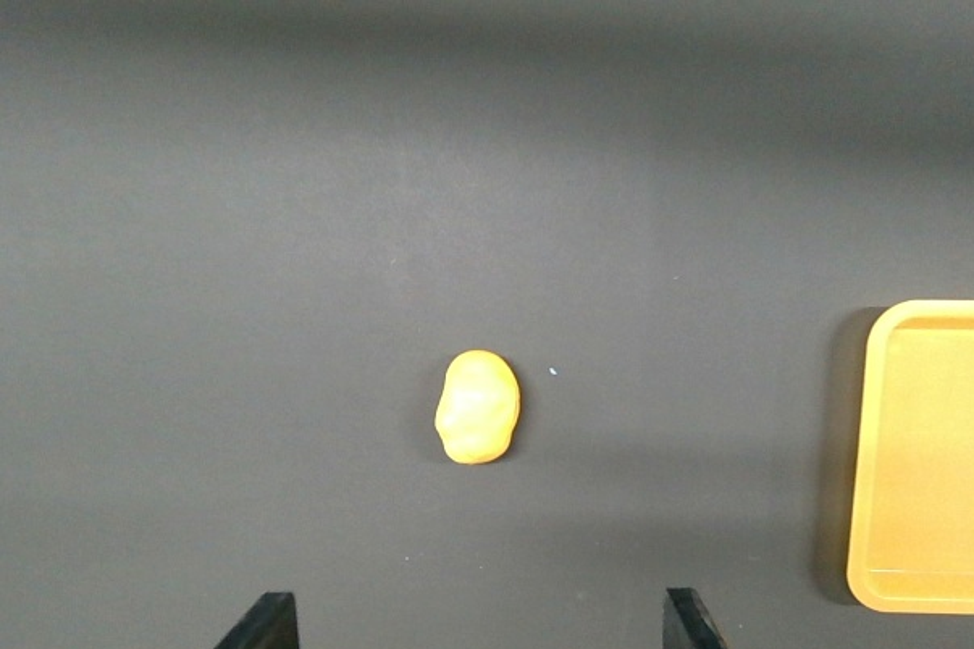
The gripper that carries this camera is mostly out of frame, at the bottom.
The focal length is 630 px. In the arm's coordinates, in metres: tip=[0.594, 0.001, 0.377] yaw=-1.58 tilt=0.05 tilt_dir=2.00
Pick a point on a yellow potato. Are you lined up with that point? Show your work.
Yellow potato: at (478, 407)
Spot straight below the gripper: (529, 418)
Offset right in the picture ≈ -0.039 m
Offset up in the picture ≈ 0.016 m
Picture right, in the arm's axes = (cos(yaw), sin(yaw)) = (cos(-1.58), sin(-1.58)) = (-0.009, -1.000)
Picture up, in the arm's axes = (-sin(yaw), cos(yaw)) = (1.000, -0.009)
Move = offset right × picture right + offset up × picture up = -0.039 × (-0.009, -1.000) + 0.016 × (1.000, -0.009) = (0.016, 0.039) m
New position = tip + move = (0.594, 0.001) + (0.016, 0.039) = (0.610, 0.040) m
Distance to move = √(0.016² + 0.039²) = 0.042 m
Lined up (within 0.02 m)? 0.042 ≥ 0.02, so no
